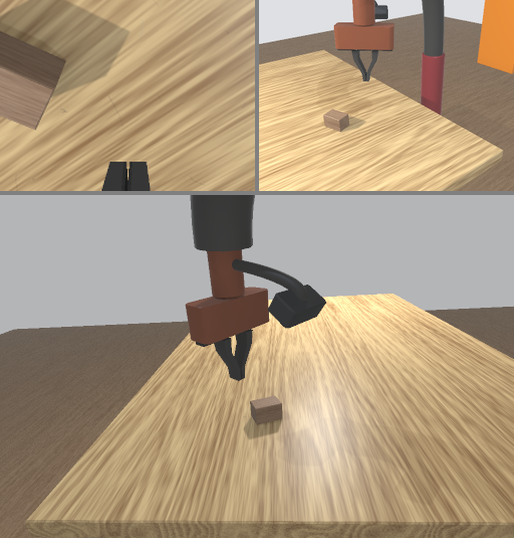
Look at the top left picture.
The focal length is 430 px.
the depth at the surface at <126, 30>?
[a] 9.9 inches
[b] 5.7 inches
a

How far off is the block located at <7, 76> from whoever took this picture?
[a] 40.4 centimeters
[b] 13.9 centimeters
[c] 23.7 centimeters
c

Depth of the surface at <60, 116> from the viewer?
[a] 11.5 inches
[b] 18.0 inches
a

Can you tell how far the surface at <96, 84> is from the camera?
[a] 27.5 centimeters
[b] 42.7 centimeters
a

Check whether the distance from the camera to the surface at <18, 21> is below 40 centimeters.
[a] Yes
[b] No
a

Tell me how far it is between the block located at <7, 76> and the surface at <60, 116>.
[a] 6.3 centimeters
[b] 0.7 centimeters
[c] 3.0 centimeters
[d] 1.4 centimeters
a

